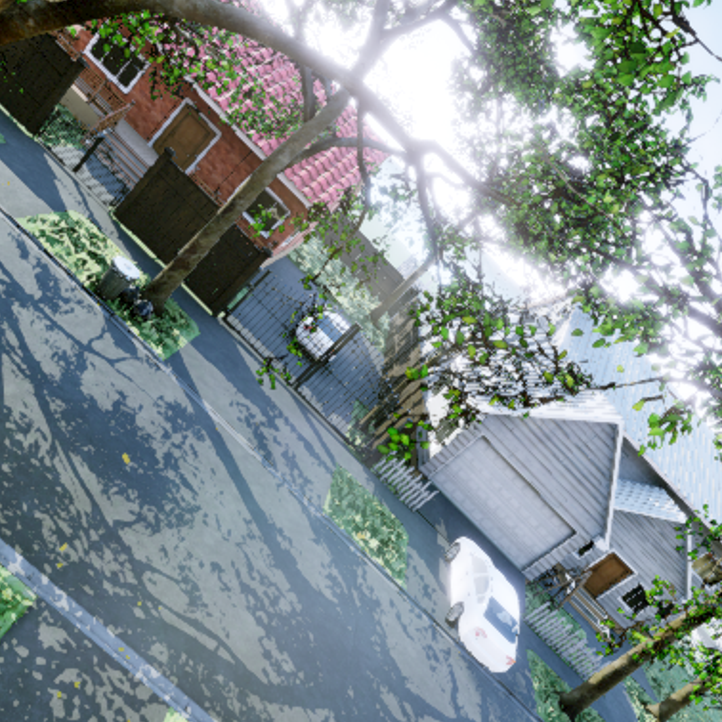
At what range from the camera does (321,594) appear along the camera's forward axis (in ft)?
41.5

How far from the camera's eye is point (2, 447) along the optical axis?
29.5ft

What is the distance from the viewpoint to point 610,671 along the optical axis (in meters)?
17.5

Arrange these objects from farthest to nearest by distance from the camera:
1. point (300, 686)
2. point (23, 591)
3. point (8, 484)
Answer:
1. point (300, 686)
2. point (8, 484)
3. point (23, 591)

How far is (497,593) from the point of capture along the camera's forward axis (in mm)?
16375

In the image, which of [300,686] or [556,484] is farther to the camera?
[556,484]

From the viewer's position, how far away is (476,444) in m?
20.9

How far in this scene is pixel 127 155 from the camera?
66.8 feet

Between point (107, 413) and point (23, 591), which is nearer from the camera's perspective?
point (23, 591)

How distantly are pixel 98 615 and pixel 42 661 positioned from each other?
1.12 metres

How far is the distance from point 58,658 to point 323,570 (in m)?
6.77

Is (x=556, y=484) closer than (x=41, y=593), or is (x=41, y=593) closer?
(x=41, y=593)

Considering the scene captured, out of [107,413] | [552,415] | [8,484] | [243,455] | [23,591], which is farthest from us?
[552,415]

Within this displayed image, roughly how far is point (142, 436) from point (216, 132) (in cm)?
1423

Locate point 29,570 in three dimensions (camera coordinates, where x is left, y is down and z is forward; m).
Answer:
(4.41, 2.79, 7.94)

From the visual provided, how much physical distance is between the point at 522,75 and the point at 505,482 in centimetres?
1299

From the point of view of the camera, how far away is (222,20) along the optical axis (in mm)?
6013

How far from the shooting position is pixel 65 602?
802 cm

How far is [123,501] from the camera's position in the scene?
10131 millimetres

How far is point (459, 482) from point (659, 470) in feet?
41.1

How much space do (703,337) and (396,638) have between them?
9.15 meters

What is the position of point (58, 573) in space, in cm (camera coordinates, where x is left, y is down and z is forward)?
(417, 294, 823)

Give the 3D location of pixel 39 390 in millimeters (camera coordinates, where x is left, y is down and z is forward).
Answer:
(5578, 531, 10459)
